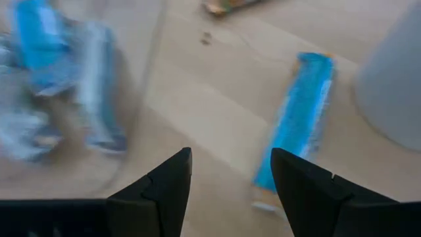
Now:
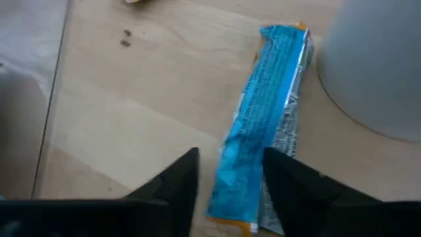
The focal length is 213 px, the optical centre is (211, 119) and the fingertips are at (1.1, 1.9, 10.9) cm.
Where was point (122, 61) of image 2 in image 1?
[203, 56]
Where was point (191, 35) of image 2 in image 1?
[256, 45]
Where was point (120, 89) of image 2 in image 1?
[199, 76]
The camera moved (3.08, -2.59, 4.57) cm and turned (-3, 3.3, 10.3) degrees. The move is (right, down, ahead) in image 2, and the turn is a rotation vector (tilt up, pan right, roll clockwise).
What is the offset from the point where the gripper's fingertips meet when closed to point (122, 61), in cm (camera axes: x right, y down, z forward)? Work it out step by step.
In image 1: (203, 56)
Lens distortion: small
Without the rotation = (203, 56) rotated by (3, -3.3, -10.3) degrees = (178, 47)
Parallax in x = 178 - 122 = 56 px
Pixels from centre = 178 - 211 = -33 px
Depth = (focal length * move right - pixels from centre * move ahead) / parallax = (213 * 3.08 - (-33) * 4.57) / 56 = (656.04 - (-150.81)) / 56 = 806.85 / 56 = 14.4 cm
Right of the camera = (x - centre x) * depth / focal length = (122 - 211) * 14.4 / 213 = -6.0 cm
Down from the camera = (y - centre y) * depth / focal length = (61 - 119) * 14.4 / 213 = -3.9 cm
Offset = (right, down, depth) - fingertips = (-6.0, -3.9, 14.4) - (1.1, 1.9, 10.9) = (-7.1, -5.8, 3.5) cm
Between the fingers? no
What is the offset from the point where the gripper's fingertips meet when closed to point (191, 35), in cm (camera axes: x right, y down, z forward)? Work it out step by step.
In image 1: (256, 45)
Lens distortion: small
Without the rotation = (256, 45) rotated by (3, -3.3, -10.3) degrees = (229, 27)
Parallax in x = 229 - 191 = 38 px
Pixels from centre = 229 - 211 = 18 px
Depth = (focal length * move right - pixels from centre * move ahead) / parallax = (213 * 3.08 - 18 * 4.57) / 38 = (656.04 - 82.26) / 38 = 573.78 / 38 = 15.1 cm
Right of the camera = (x - centre x) * depth / focal length = (191 - 211) * 15.1 / 213 = -1.4 cm
Down from the camera = (y - centre y) * depth / focal length = (35 - 119) * 15.1 / 213 = -6.0 cm
Offset = (right, down, depth) - fingertips = (-1.4, -6.0, 15.1) - (1.1, 1.9, 10.9) = (-2.5, -7.9, 4.2) cm
Between the fingers? no
